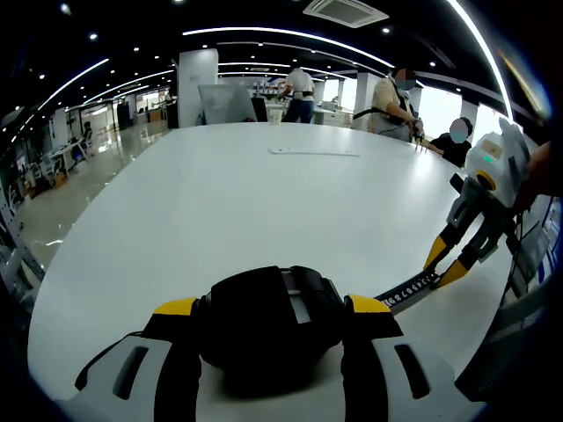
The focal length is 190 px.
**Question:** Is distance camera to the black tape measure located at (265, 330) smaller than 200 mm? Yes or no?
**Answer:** yes

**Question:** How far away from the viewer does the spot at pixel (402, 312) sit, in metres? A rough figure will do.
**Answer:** I'd say 0.15 m.

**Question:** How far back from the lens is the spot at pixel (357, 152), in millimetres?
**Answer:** Around 620 mm.

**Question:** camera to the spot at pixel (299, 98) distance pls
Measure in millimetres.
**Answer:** Maybe 2353 mm.

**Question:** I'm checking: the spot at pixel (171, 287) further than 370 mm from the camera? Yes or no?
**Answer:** no

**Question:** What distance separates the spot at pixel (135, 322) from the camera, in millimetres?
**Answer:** Somewhere near 117 mm.

